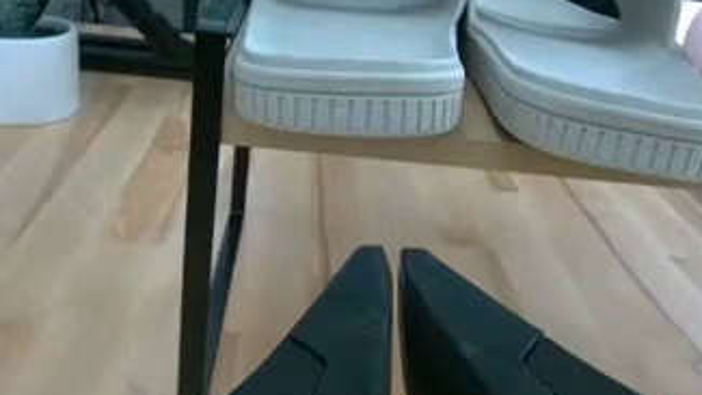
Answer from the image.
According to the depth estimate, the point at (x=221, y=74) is 21.5 centimetres from the camera.
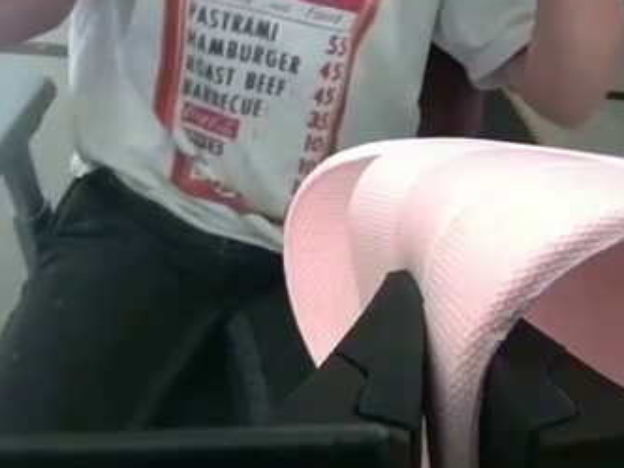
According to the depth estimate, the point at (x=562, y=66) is 45.6 centimetres from the camera.
